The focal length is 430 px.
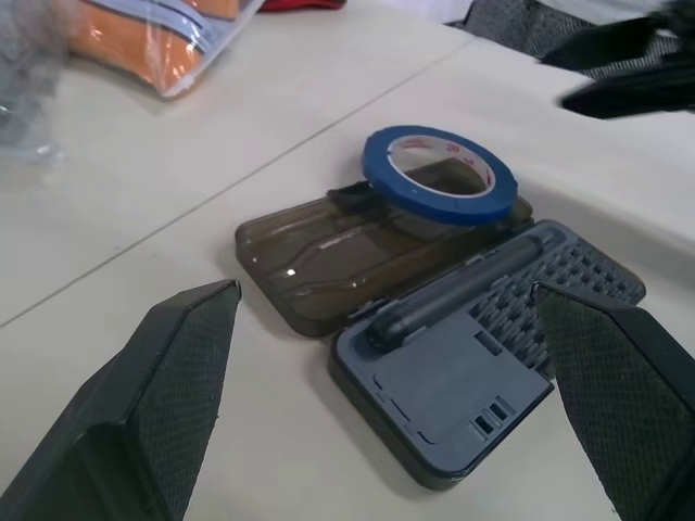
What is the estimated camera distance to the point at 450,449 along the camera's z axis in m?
0.17

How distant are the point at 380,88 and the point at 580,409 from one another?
42.7 centimetres

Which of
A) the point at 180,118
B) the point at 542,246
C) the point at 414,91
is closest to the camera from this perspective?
the point at 542,246

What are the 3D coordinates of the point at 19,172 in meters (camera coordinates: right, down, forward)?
(-0.204, -0.057, 0.257)

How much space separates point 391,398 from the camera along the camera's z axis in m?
0.18

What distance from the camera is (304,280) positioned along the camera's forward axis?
226mm

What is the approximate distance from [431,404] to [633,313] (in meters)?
0.12

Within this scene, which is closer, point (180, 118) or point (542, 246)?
point (542, 246)

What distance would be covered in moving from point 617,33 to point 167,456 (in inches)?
14.57

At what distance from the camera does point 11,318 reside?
0.622 ft

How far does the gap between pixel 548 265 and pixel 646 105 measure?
10.0 centimetres

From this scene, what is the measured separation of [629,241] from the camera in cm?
32.8

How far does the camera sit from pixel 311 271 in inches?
9.14

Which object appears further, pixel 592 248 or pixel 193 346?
pixel 592 248

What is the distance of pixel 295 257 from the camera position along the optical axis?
0.24m

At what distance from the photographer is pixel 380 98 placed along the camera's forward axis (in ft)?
1.42

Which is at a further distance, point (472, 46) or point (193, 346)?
point (472, 46)

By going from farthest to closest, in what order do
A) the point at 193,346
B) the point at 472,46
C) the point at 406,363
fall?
the point at 472,46
the point at 406,363
the point at 193,346

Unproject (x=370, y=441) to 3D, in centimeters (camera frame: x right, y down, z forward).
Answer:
(0.9, 7.6, 18.1)

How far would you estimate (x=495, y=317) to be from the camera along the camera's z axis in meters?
0.22

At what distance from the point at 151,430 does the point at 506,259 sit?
22.6cm

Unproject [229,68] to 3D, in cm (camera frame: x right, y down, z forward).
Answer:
(-11.7, -19.3, 41.4)

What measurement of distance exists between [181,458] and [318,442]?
11.6 cm
